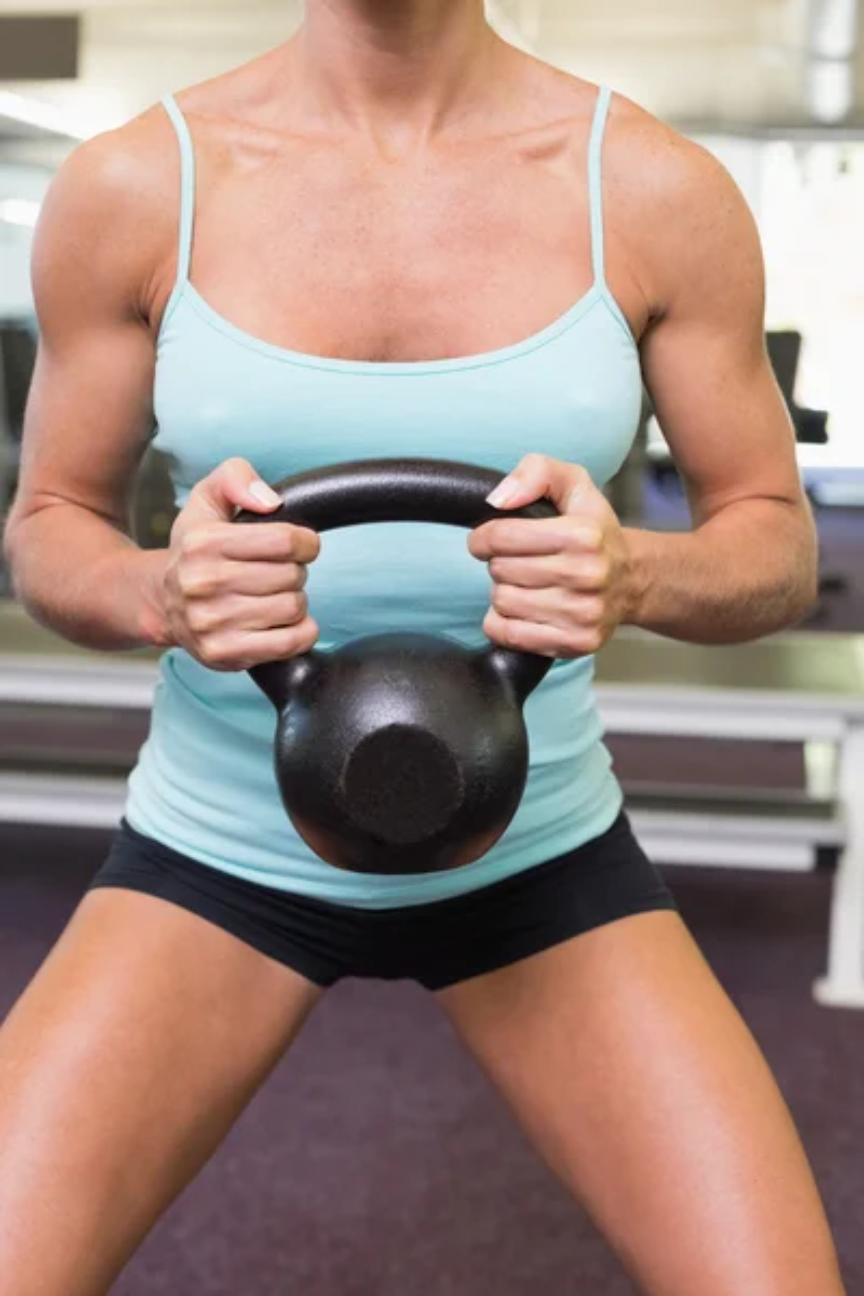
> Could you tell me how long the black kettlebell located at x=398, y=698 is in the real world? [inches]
Roughly 9.0 in at its longest.
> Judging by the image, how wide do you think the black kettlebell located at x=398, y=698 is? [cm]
I'd say 14.8 cm.
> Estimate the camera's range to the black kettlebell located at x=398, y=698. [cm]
Its depth is about 136.3 cm.
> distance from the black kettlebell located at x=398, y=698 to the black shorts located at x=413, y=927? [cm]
They're about 35.7 cm apart.
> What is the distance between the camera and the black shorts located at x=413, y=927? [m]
1.681 m.
